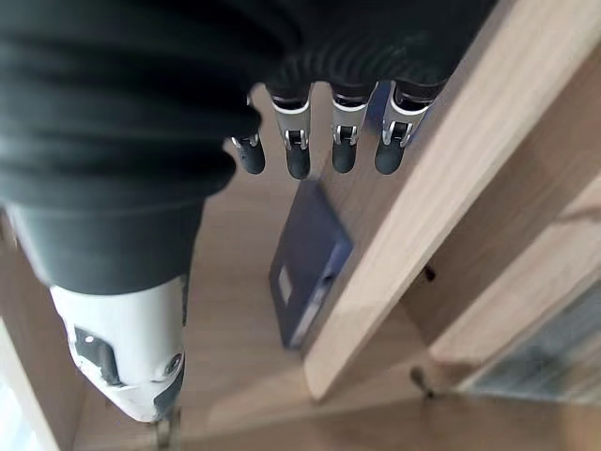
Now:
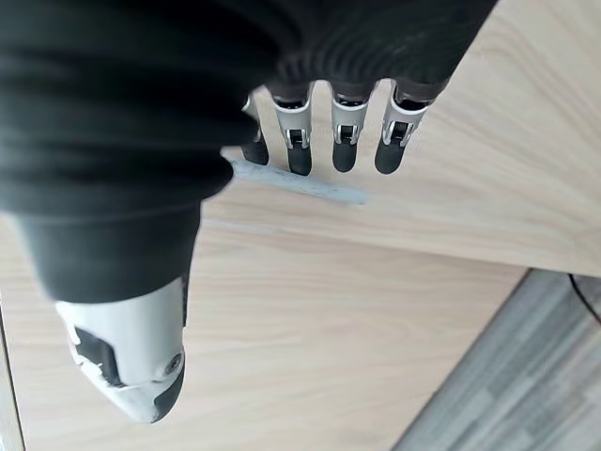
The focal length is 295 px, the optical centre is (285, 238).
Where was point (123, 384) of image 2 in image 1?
on the gripper
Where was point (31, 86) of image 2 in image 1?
on the gripper
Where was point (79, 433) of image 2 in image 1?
out of view
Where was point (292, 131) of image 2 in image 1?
on the gripper
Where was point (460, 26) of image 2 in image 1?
on the gripper
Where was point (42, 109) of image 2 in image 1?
on the gripper
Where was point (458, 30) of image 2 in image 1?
on the gripper
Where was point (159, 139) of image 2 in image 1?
on the gripper
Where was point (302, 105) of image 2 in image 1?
on the gripper
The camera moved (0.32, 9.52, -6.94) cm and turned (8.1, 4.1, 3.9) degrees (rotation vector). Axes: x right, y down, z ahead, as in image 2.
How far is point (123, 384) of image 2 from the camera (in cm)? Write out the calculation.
In image 1: it moves with the camera, so can't triangulate
Depth ≈ 5.6 cm
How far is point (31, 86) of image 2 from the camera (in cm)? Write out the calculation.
In image 1: it moves with the camera, so can't triangulate
Depth ≈ 3.9 cm
